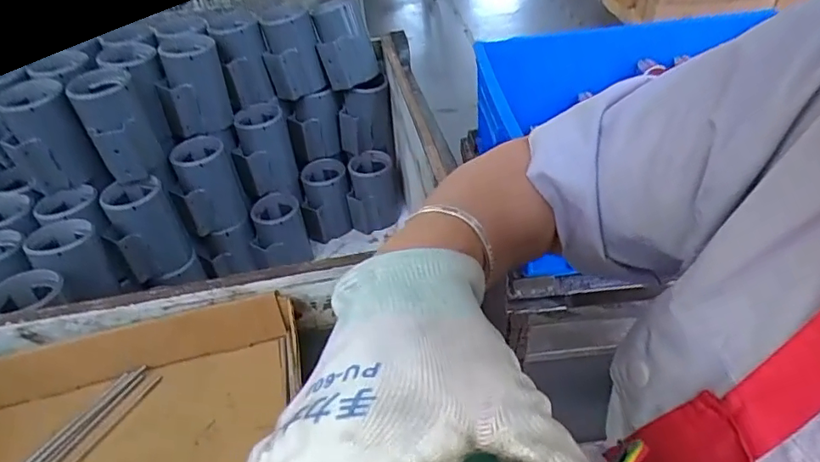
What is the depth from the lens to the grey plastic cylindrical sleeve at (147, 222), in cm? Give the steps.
Edge pixels: (118, 183), (168, 278)
Physical size parallel to the image plane ≈ 15.7 cm
Apparent size = sqrt((168 - 118)^2 + (278 - 183)^2) = 107 px
Focal length ≈ 530 px
Depth = focal length * physical size / apparent size = 530 * 15.7 / 107 = 77.8 cm
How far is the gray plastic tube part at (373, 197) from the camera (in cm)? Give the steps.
Edge pixels: (374, 150), (373, 231)
Physical size parallel to the image plane ≈ 15.4 cm
Apparent size = sqrt((374 - 373)^2 + (231 - 150)^2) = 81 px
Depth = focal length * physical size / apparent size = 530 * 15.4 / 81 = 100.8 cm
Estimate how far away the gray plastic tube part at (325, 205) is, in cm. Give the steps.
Edge pixels: (323, 158), (328, 242)
Physical size parallel to the image plane ≈ 15.7 cm
Apparent size = sqrt((328 - 323)^2 + (242 - 158)^2) = 84 px
Depth = focal length * physical size / apparent size = 530 * 15.7 / 84 = 99.1 cm
